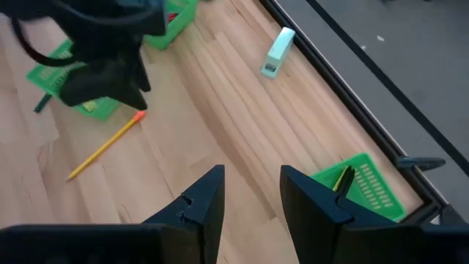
Prompt: Quick check: fingertips to the long yellow pencil at x=100, y=149, along the approach axis, how far?
Response: Around 294 mm forward.

Prompt: Looking at the gripper, is the long yellow pencil at x=100, y=149 off to its left or its right?
Response: Left.

